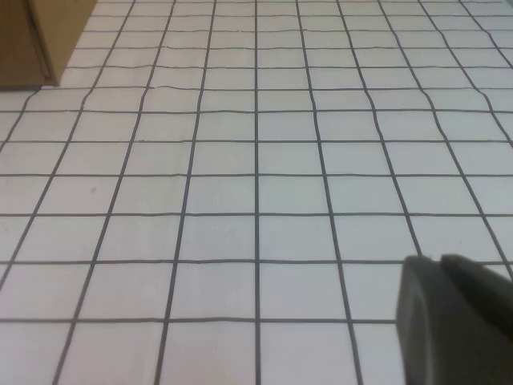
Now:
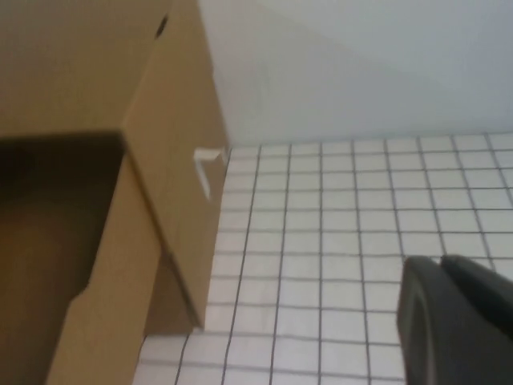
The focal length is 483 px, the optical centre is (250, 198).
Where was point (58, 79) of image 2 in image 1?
out of view
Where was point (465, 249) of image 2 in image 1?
[368, 26]
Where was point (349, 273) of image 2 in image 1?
[242, 44]
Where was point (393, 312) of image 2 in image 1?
[289, 68]
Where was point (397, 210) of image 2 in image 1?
[298, 2]
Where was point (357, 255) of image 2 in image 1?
[252, 32]
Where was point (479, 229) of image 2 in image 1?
[383, 13]
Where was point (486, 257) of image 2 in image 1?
[390, 29]
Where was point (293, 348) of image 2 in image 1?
[170, 95]
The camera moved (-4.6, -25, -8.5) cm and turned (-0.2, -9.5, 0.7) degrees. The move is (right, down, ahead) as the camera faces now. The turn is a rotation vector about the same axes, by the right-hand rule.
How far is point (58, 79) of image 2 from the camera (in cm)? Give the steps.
Same point in image 1: out of view, so can't triangulate
Depth: about 42.5 cm
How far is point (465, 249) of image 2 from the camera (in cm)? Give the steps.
Same point in image 1: (368, 26)
Lens distortion: small
With the camera's turn undone = (368, 26) rotated by (0.2, 9.5, -0.7) degrees = (455, 12)
Parallax in y = 12 - 249 = -237 px
Pixels from centre = 12 - 198 = -186 px
Depth = (focal length * move down - pixels from centre * move ahead) / parallax = (483 * (-25) - (-186) * (-8.5)) / (-237) = (-12075 - 1581) / (-237) = -13656 / (-237) = 57.6 cm
